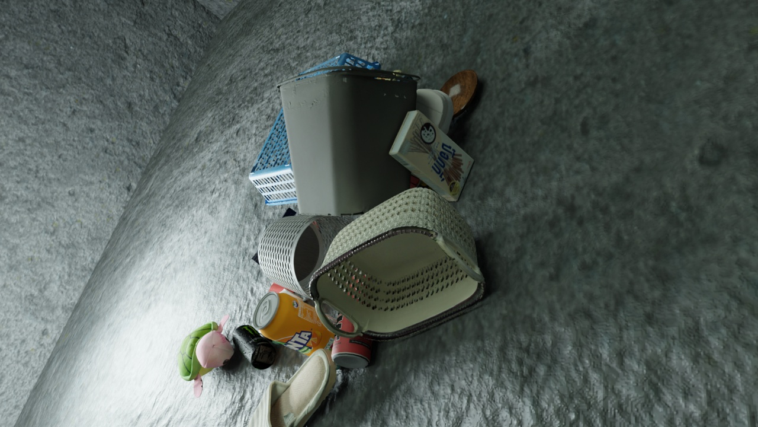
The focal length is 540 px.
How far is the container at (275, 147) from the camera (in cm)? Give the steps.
Edges: (355, 56), (265, 203)
True size ≈ 39.5 cm
Size in the image = √((355 - 265)² + (203 - 56)²) = 172 px
Depth = focal length × true size / size in the image = 540 × 39.5 / 172 = 124.0 cm
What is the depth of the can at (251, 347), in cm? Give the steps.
Edges: (236, 327), (271, 365)
True size ≈ 10.5 cm
Size in the image = √((271 - 236)² + (365 - 327)²) = 52 px
Depth = focal length × true size / size in the image = 540 × 10.5 / 52 = 109.0 cm
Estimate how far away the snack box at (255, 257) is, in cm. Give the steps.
Edges: (293, 209), (254, 261)
True size ≈ 15.0 cm
Size in the image = √((293 - 254)² + (261 - 209)²) = 65 px
Depth = focal length × true size / size in the image = 540 × 15.0 / 65 = 124.6 cm
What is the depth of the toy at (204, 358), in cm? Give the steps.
Edges: (229, 315), (180, 375)
True size ≈ 17.4 cm
Size in the image = √((229 - 180)² + (375 - 315)²) = 77 px
Depth = focal length × true size / size in the image = 540 × 17.4 / 77 = 122.0 cm
